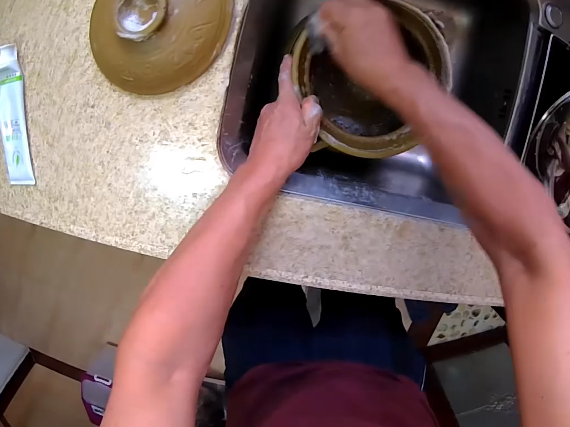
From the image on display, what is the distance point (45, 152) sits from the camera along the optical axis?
37.7cm

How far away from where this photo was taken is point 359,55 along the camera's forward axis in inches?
12.39

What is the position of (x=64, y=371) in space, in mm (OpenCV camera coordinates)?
(-1485, 1044, 1749)

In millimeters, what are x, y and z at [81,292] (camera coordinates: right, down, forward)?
(-1111, 431, 1585)

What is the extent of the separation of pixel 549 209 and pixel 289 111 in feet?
0.933

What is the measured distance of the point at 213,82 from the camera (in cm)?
34.7

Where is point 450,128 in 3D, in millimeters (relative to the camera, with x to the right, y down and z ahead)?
(146, -75, 272)

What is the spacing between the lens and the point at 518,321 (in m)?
0.200

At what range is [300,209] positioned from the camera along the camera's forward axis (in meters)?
0.400

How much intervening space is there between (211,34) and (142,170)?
17.8 centimetres

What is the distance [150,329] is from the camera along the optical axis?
25.1 cm

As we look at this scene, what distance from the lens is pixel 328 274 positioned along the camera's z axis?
1.416 ft

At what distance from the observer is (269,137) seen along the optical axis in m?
0.364

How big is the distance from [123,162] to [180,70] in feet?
0.447

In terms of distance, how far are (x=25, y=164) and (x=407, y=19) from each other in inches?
21.42

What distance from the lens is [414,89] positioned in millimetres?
295
